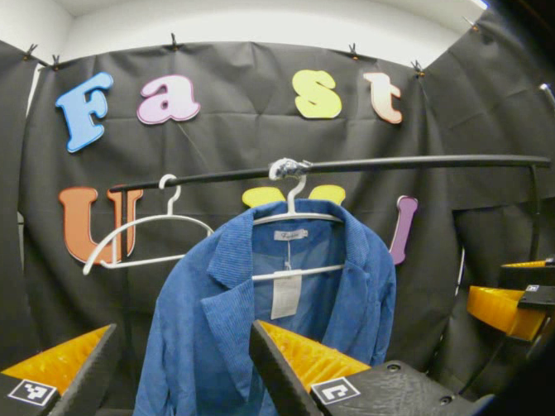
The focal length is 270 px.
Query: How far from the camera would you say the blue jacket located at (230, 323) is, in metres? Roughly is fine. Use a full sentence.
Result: From where the picture was taken, the blue jacket located at (230, 323) is about 0.30m away.
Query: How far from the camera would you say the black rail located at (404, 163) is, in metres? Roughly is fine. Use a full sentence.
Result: From where the picture was taken, the black rail located at (404, 163) is about 0.31m away.
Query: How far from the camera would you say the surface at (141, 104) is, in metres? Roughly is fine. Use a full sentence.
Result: From where the picture was taken, the surface at (141, 104) is about 0.75m away.
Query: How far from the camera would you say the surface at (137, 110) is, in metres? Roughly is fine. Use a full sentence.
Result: From where the picture was taken, the surface at (137, 110) is about 0.74m away.
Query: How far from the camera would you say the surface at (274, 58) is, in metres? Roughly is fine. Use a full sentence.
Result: From where the picture was taken, the surface at (274, 58) is about 0.87m away.
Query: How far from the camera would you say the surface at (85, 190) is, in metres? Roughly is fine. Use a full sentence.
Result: From where the picture was taken, the surface at (85, 190) is about 0.67m away.
